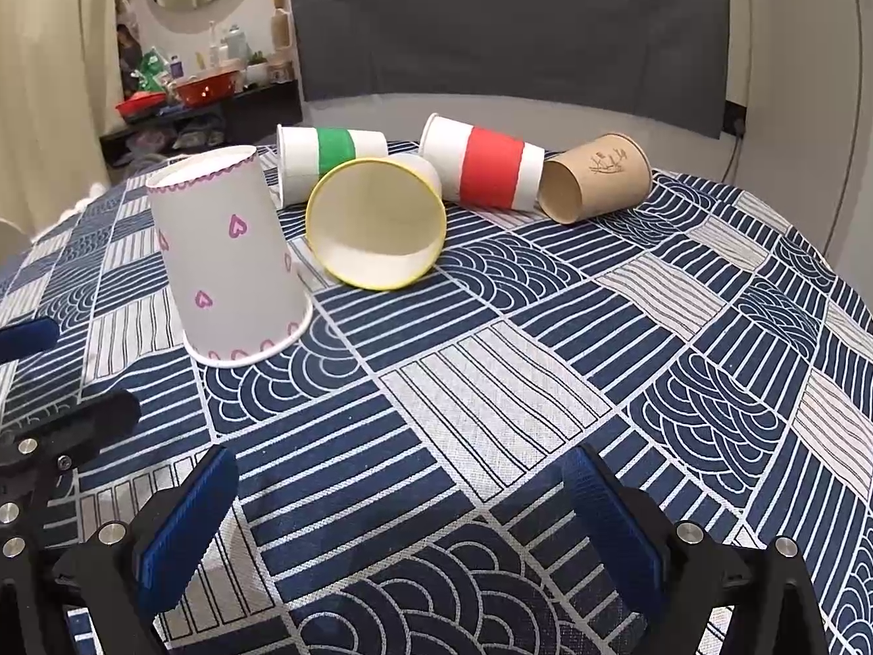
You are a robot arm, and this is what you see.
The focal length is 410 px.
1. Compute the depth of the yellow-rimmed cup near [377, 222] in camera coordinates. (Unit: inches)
8.1 inches.
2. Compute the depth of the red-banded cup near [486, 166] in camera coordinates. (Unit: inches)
10.4 inches.
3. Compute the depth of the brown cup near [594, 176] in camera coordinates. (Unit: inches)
9.7 inches.
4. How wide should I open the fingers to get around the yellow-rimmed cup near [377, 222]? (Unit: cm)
7.6 centimeters.
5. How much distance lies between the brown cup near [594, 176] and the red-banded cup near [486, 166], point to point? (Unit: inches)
3.1 inches.
